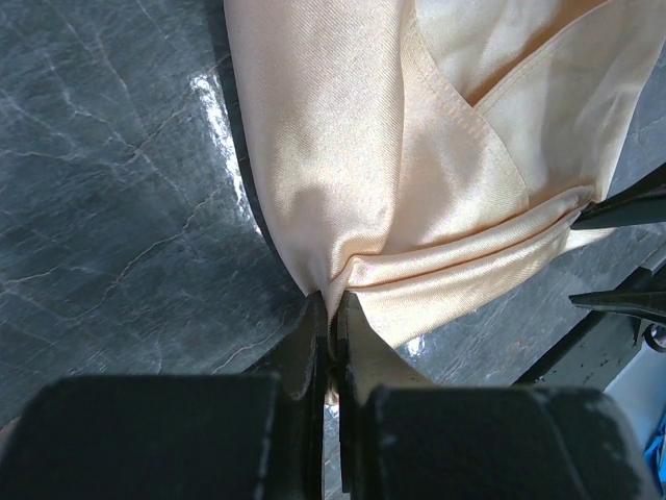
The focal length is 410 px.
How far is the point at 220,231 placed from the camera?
0.417 feet

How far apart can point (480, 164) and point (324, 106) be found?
0.265 ft

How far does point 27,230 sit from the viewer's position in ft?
0.325

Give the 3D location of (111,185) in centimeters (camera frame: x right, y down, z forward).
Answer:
(-5.9, -1.7, 10.6)

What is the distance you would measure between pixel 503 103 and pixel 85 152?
0.160 meters

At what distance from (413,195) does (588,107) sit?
0.414 ft

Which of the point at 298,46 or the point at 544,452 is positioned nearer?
the point at 544,452

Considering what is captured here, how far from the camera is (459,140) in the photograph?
6.48 inches

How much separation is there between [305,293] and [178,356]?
47 millimetres

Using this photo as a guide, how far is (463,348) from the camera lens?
23.6cm

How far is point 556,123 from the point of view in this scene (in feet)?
0.670

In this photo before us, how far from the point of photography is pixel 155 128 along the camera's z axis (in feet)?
0.352

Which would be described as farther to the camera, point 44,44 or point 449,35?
point 449,35

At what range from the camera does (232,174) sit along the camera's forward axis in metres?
0.123

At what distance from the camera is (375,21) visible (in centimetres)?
11.6

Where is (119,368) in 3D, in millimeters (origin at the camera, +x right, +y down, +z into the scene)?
(-67, 36, 124)

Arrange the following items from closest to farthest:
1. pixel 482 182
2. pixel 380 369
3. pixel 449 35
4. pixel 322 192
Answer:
pixel 380 369
pixel 322 192
pixel 449 35
pixel 482 182
